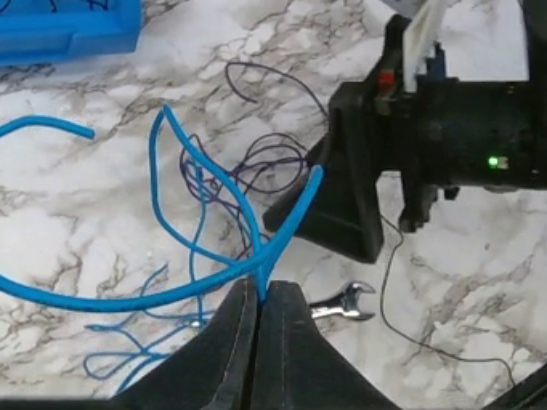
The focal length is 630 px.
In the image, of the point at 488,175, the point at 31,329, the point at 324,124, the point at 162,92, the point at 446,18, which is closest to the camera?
the point at 488,175

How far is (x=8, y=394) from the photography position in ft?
1.215

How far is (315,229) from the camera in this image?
36.0cm

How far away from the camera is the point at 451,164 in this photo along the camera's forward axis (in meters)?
0.314

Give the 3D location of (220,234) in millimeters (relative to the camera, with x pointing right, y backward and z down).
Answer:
(-36, -437, 21)

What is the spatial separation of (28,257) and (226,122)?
0.164m

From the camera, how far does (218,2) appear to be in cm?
48.1

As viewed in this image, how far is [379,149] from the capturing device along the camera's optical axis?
0.311 metres

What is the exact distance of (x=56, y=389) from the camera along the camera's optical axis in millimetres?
379

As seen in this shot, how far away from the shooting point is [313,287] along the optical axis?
45.0cm

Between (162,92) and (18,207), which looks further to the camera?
(162,92)

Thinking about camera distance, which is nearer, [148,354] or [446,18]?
[148,354]

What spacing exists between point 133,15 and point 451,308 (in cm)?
31.3

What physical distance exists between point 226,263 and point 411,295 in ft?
0.481

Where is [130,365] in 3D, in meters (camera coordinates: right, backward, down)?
(-0.090, -0.397, 0.102)

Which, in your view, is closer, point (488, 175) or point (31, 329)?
point (488, 175)

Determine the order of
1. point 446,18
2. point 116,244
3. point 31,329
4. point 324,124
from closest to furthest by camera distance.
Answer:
point 31,329, point 116,244, point 324,124, point 446,18

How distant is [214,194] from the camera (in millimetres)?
441

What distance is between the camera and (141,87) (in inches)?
17.49

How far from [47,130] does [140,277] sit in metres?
0.114

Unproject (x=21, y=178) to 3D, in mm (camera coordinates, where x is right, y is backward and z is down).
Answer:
(-159, -403, -17)

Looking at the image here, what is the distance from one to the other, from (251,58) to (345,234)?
0.622 ft

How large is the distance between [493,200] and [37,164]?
0.356 metres
